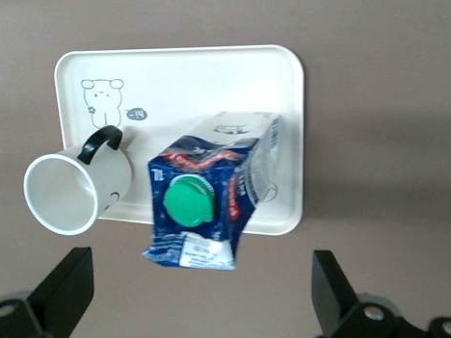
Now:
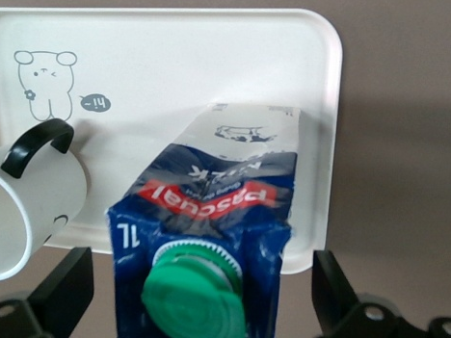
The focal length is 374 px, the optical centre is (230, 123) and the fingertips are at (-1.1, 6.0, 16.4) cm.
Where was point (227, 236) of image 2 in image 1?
[205, 172]
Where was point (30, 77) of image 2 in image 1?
[92, 97]
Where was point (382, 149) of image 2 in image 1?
[339, 142]
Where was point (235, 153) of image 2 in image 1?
[224, 140]
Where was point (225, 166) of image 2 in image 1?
[216, 147]
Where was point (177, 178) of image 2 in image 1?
[185, 152]
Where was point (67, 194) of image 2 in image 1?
[119, 177]
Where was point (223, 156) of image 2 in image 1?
[215, 142]
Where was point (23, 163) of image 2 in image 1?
[91, 154]
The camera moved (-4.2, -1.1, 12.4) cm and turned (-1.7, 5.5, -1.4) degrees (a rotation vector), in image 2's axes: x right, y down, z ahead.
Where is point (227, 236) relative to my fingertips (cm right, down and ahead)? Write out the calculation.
Same point in image 1: (205, 172)
Lens distortion: small
With the camera's turn undone = (205, 172) rotated by (1.7, -5.5, 1.4) degrees = (168, 160)
Parallax in y = 160 − 236 = -76 px
Pixels from centre = 160 − 123 = 37 px
Depth = (focal length × move down − pixels from centre × move ahead) / parallax = (374 × (-1.1) − 37 × 12.4) / (-76) = (-411.4 − 458.8) / (-76) = -870.2 / (-76) = 11.5 cm
Right of the camera = (x − centre x) × depth / focal length = (227 − 230) × 11.5 / 374 = -0.1 cm
Down from the camera = (y − centre y) × depth / focal length = (236 − 123) × 11.5 / 374 = 3.5 cm
Offset = (right, down, depth) − fingertips = (-0.1, 3.5, 11.5) − (-1.1, 6.0, 16.4) = (1.0, -2.5, -4.9) cm
Between the fingers? no
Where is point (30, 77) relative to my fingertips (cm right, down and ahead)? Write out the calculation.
Same point in image 1: (92, 97)
Lens distortion: small
With the camera's turn undone = (92, 97) rotated by (1.7, -5.5, 1.4) degrees = (50, 81)
Parallax in x = 50 − 30 = 20 px
Pixels from centre = 50 − 230 = -180 px
Depth = (focal length × move right − pixels from centre × move ahead) / parallax = (374 × (-4.2) − (-180) × 12.4) / 20 = (-1570.8 − (-2232)) / 20 = 661.2 / 20 = 33.1 cm
Right of the camera ≈ -18.0 cm
Down from the camera ≈ -4.1 cm
Offset = (right, down, depth) − fingertips = (-18.0, -4.1, 33.1) − (-1.1, 6.0, 16.4) = (-16.9, -10.1, 16.7) cm
Between the fingers? no
